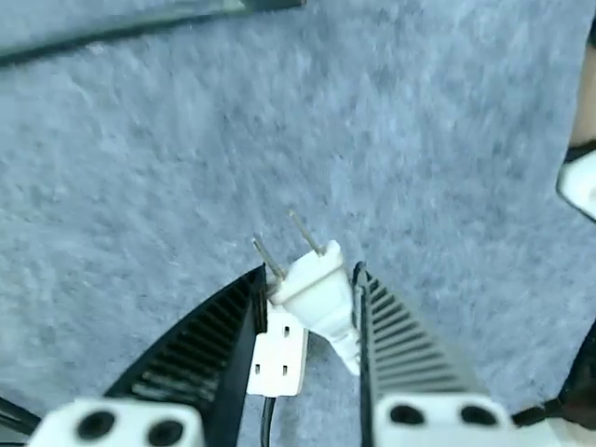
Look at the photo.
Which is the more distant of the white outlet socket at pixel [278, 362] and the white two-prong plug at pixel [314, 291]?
It's the white outlet socket.
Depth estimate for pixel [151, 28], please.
Its depth is about 0.129 m.
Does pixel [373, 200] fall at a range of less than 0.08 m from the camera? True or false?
false
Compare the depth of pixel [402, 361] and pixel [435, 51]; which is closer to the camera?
pixel [402, 361]
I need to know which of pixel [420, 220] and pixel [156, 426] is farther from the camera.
Pixel [420, 220], by depth.
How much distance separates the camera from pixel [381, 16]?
Its depth is about 0.130 m.
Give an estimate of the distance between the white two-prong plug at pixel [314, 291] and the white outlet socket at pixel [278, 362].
I'd say 0.076 m.
